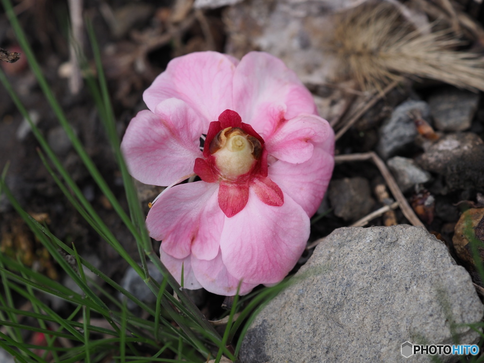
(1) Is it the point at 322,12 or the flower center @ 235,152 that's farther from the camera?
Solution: point at 322,12
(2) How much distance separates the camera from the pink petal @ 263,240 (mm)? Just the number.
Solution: 63
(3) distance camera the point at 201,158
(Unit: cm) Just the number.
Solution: 6.6
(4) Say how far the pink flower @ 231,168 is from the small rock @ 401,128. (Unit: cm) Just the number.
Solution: 2.6
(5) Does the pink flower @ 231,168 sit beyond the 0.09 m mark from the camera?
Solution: no
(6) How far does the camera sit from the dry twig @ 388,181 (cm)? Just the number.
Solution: 7.5
